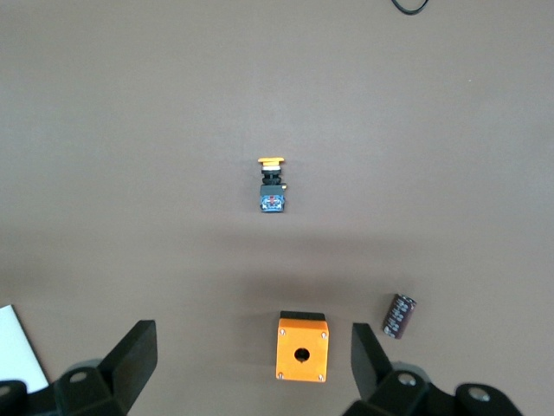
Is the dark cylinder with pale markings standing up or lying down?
It is lying on its side.

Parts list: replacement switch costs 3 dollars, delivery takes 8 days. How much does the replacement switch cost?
3 dollars

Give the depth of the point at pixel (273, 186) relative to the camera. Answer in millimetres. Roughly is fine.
About 491 millimetres

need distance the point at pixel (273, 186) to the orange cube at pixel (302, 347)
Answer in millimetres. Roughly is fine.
About 233 millimetres

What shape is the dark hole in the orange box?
Round

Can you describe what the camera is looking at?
The camera looks down at a plain grey surface with a few small parts spread out on it. There is a part with a yellow top and a blue section, a box with a bright face, and a dark cylinder with pale markings. Black gripper fingers reach in from the bottom corners, and a white object sits at the left edge.

